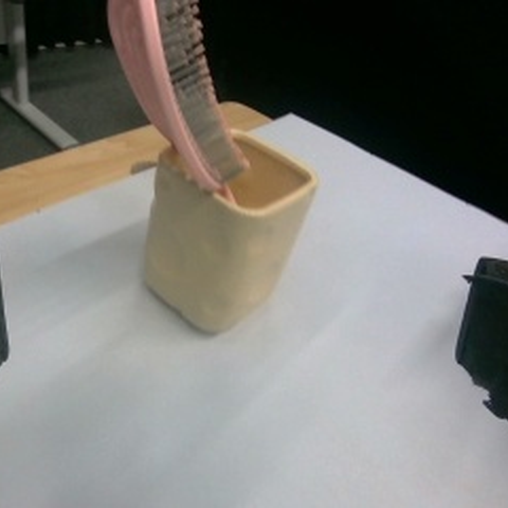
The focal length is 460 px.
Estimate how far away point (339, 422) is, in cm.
28.8
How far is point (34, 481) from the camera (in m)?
0.232
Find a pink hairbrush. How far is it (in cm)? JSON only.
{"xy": [155, 26], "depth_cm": 19.0}
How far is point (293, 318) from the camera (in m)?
0.347
